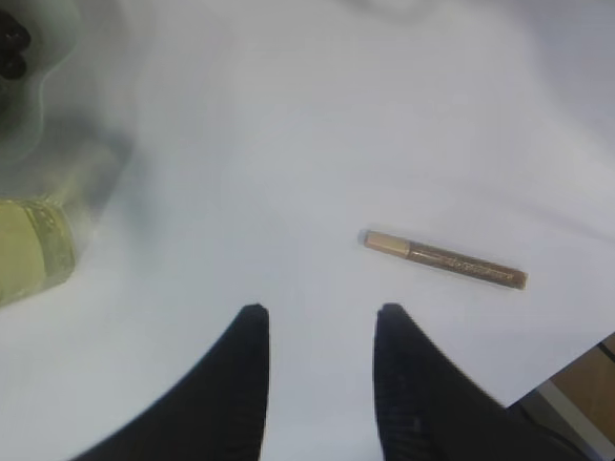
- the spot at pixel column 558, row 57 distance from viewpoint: 0.404 meters
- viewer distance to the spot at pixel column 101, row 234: 0.364 meters
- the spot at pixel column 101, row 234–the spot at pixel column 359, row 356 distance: 0.205 meters
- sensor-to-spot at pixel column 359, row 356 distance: 0.391 meters
